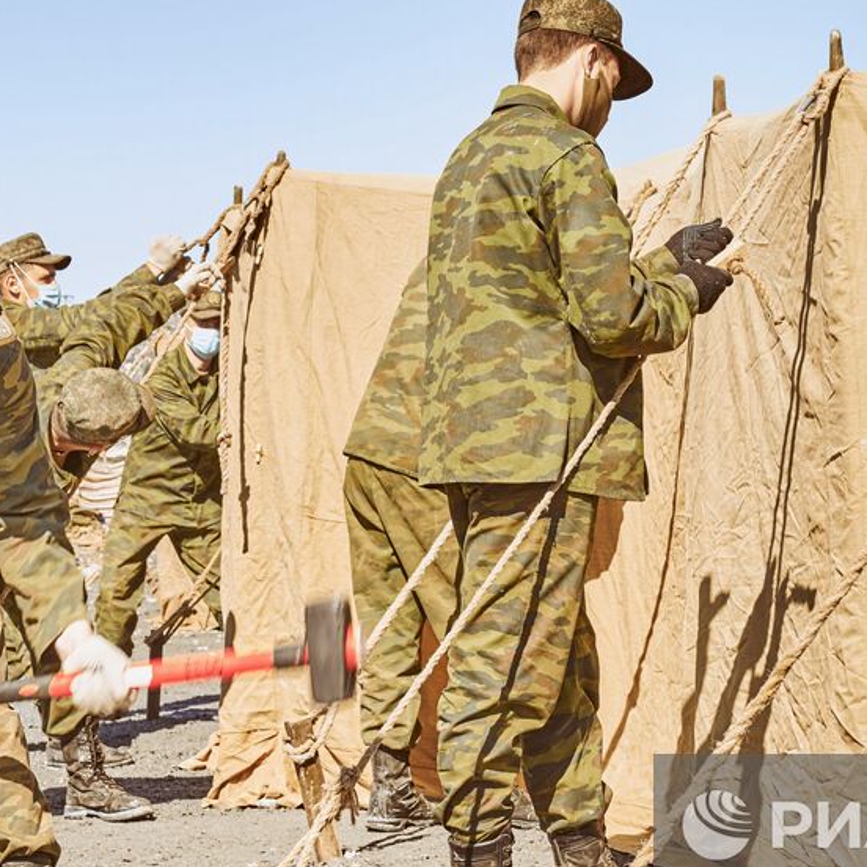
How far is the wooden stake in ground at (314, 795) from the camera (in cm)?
485.2
